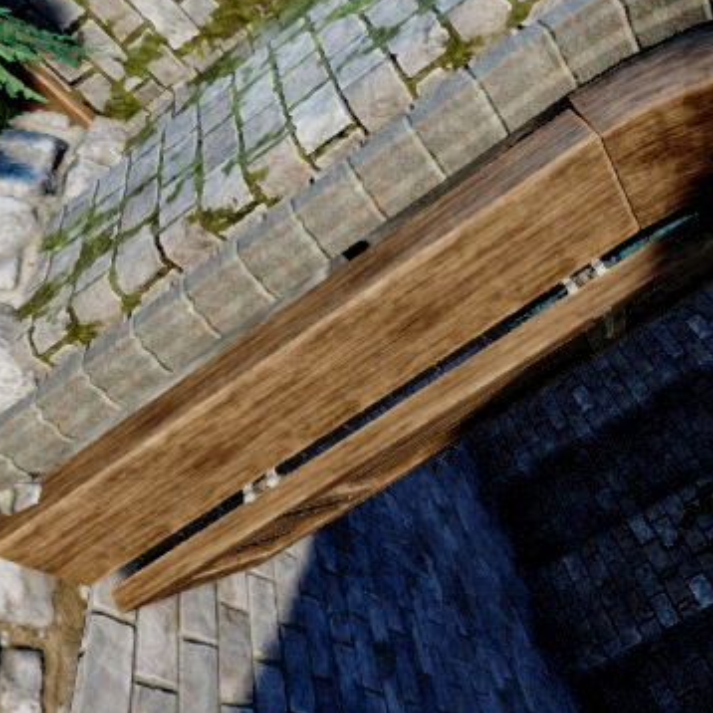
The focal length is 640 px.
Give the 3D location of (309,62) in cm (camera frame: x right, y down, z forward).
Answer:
(-15, -102, 219)

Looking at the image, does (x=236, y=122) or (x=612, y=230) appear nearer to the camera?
(x=612, y=230)

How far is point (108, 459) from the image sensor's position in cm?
191

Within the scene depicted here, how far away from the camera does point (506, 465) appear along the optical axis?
7202mm

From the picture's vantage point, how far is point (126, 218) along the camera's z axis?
93.2 inches

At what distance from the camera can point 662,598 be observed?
18.2 ft

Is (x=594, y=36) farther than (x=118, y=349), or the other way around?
(x=118, y=349)

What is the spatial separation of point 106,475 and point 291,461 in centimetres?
58

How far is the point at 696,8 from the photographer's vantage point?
128cm

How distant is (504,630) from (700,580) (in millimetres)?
1867

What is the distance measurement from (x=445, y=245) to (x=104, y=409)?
1.05 metres

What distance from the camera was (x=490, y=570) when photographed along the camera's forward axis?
5.66 meters

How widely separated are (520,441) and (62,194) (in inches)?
218

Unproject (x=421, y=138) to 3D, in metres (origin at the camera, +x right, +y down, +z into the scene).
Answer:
(0.16, -0.53, 1.51)

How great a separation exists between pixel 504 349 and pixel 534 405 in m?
5.87

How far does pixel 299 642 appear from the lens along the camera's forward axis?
9.59ft

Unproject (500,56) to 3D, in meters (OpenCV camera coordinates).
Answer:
(0.34, -0.71, 1.44)

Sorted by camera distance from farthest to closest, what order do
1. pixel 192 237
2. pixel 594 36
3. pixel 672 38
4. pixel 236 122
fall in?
pixel 236 122 > pixel 192 237 > pixel 672 38 > pixel 594 36

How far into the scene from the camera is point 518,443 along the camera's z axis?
23.8 feet

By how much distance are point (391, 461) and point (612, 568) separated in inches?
176

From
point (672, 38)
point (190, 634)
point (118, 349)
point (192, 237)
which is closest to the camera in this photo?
point (672, 38)

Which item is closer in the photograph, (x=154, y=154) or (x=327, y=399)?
(x=327, y=399)

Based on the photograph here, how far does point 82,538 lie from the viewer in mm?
2061
